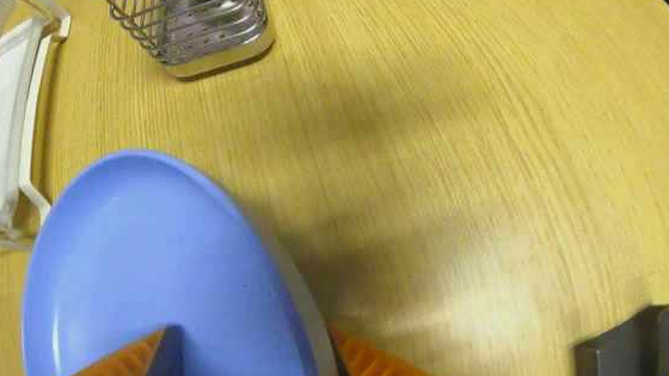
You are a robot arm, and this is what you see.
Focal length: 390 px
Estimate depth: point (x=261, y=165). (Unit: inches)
7.5
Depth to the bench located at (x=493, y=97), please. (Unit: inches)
7.2
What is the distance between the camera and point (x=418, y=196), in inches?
6.8
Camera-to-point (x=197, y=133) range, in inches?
8.1
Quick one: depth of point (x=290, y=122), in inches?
7.7
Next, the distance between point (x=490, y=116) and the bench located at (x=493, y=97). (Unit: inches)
0.5
